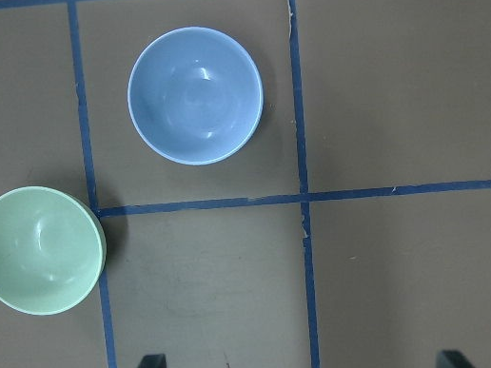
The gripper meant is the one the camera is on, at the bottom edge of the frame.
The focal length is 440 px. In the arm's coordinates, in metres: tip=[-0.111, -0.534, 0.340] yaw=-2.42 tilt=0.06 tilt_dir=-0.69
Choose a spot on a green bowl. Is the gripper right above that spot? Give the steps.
Green bowl: at (38, 240)
Spot straight below the gripper: (280, 237)
Error right in the picture ≈ -0.276 m
Error up in the picture ≈ 0.004 m
Picture right, in the arm's axes = (cos(yaw), sin(yaw)) = (cos(-2.42), sin(-2.42)) = (-0.751, -0.661)
Picture up, in the arm's axes = (-sin(yaw), cos(yaw)) = (0.661, -0.751)
Move = error right × picture right + error up × picture up = -0.276 × (-0.751, -0.661) + 0.004 × (0.661, -0.751) = (0.210, 0.179) m
Goal = tip + move = (-0.111, -0.534) + (0.210, 0.179) = (0.099, -0.355) m
Distance to move = √(0.210² + 0.179²) = 0.276 m
Lined up (within 0.02 m)? 0.276 ≥ 0.02, so no
